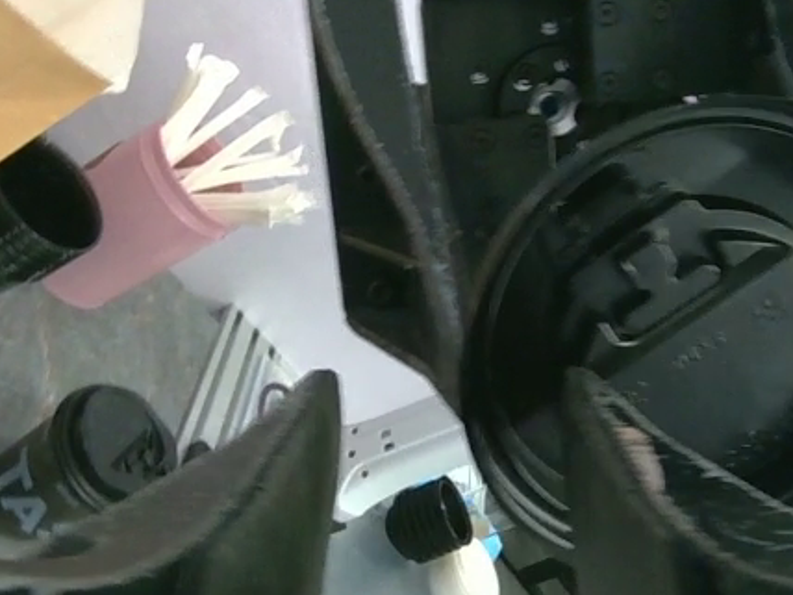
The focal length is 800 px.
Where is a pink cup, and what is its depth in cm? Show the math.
Position in the image: (158, 227)
Edges: (87, 171), (149, 276)
Size in the image = √((149 − 87)² + (276 − 171)²) = 122 px
Real size ≈ 9.8 cm
Depth = focal length × real size / size in the image = 800 × 9.8 / 122 = 64.3 cm
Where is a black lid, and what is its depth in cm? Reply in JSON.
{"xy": [113, 434], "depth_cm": 50.6}
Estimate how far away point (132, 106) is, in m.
0.78
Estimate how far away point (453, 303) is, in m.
0.16
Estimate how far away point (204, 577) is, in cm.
6.8
